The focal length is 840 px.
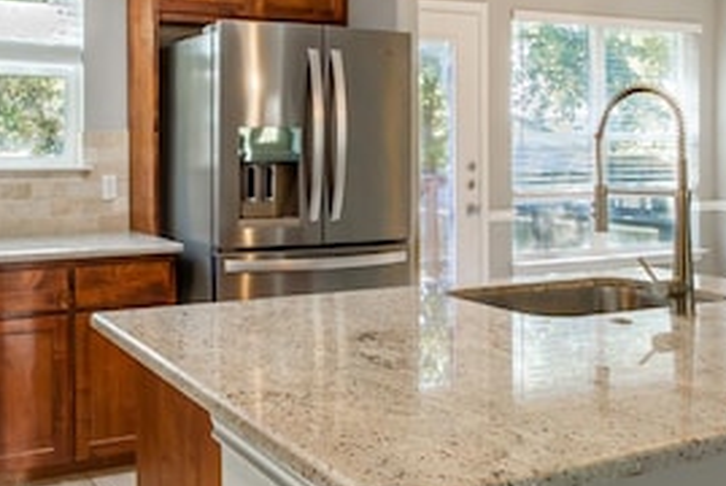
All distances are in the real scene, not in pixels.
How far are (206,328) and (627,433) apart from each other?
2.52ft

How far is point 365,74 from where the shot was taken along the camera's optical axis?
359 centimetres

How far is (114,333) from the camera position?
1551 millimetres

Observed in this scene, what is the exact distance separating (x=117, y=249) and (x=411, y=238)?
1340 millimetres

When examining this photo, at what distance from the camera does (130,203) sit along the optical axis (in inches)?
149

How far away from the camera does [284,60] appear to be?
336 centimetres

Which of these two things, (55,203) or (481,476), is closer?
(481,476)

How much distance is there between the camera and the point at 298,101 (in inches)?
134

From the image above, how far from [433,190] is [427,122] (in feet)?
1.22

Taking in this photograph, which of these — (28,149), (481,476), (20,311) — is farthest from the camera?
(28,149)

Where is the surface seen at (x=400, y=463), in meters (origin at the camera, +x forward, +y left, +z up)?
(1.00, -0.03, -0.24)

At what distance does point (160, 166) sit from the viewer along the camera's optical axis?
3706 mm

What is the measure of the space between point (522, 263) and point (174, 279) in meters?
2.53

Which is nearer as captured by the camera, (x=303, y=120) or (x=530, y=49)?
(x=303, y=120)

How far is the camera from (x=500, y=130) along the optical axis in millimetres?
5071

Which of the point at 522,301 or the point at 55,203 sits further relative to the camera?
the point at 55,203

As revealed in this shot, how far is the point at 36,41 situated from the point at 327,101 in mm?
1351

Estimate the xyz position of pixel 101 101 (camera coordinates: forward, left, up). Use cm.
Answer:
(369, 120, 65)

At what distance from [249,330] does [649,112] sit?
495 cm

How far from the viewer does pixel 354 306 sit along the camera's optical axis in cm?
187

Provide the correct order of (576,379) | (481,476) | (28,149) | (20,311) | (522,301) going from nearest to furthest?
1. (481,476)
2. (576,379)
3. (522,301)
4. (20,311)
5. (28,149)

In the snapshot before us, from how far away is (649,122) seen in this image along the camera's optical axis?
598cm

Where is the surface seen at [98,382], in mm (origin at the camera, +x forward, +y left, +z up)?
(3233, 1037, -543)
